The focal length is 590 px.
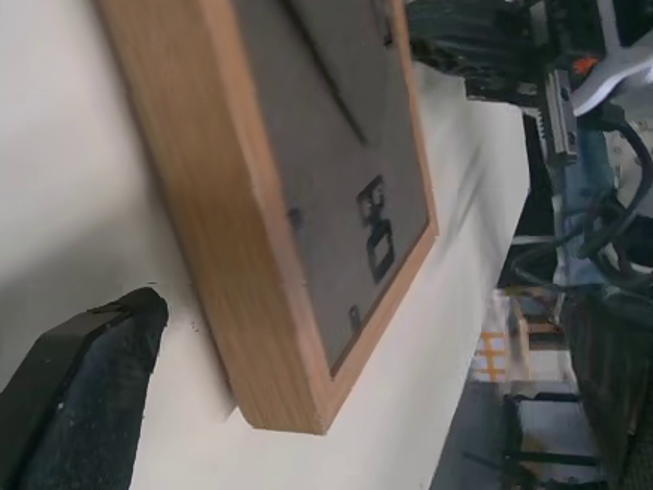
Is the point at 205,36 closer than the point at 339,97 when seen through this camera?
Yes

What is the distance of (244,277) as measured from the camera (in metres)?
0.12

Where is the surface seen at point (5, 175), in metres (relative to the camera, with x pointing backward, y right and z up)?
(-0.091, -0.050, 0.011)

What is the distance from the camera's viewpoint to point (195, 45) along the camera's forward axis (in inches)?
3.94

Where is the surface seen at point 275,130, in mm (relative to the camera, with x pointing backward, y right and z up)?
(-113, -10, 22)

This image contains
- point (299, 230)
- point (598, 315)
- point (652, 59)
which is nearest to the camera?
point (598, 315)

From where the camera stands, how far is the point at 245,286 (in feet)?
0.39

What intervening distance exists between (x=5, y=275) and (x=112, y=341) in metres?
0.03

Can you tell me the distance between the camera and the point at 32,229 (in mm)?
94

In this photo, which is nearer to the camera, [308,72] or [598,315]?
[598,315]

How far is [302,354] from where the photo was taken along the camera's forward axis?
12.1 cm

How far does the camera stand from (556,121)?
0.853 ft

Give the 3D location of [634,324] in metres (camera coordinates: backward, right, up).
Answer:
(-0.080, 0.042, -0.011)

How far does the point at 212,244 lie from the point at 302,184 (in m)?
0.02

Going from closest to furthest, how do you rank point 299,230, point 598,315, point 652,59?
point 598,315, point 299,230, point 652,59

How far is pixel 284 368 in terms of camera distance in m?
0.12

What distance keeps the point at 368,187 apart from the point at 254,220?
0.06 meters

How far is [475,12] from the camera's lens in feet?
0.86

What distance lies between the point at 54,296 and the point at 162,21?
5.0 cm

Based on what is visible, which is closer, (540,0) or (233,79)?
(233,79)

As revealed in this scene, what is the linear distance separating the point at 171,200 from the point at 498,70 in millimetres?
204

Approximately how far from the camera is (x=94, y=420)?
0.07 m
